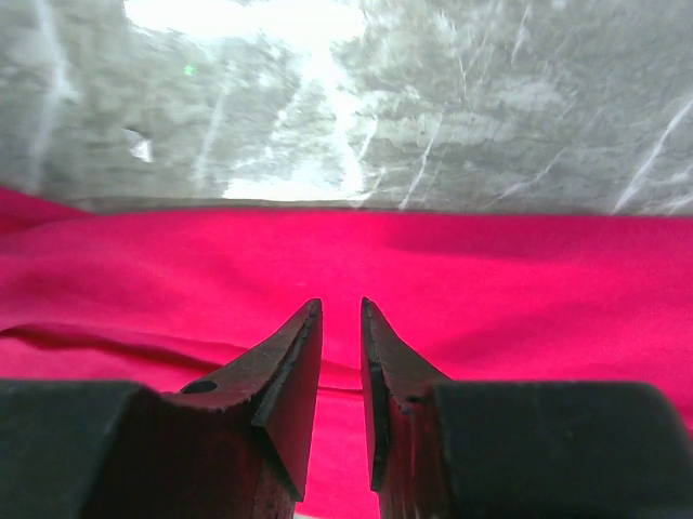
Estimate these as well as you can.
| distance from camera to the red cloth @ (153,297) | 8.2 in |
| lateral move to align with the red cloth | Left by 3.7 in |
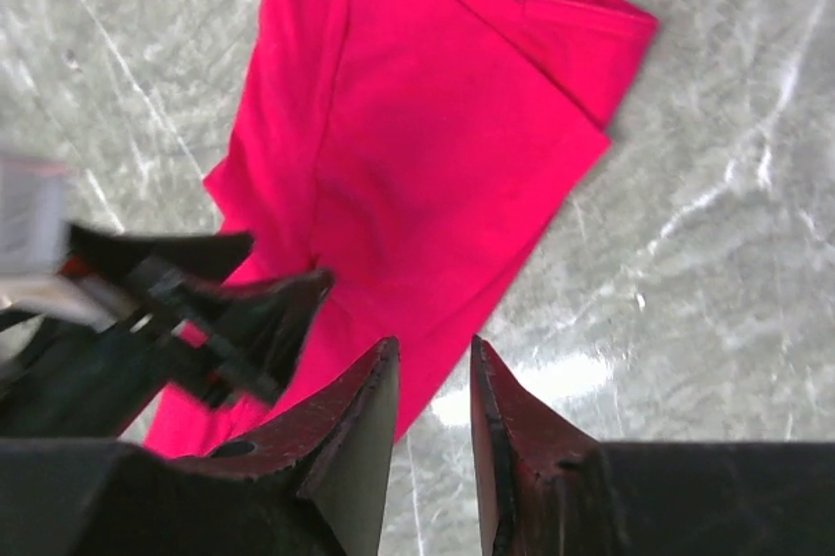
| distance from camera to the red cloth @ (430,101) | 12.8 in |
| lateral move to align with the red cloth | Left by 0.4 in |
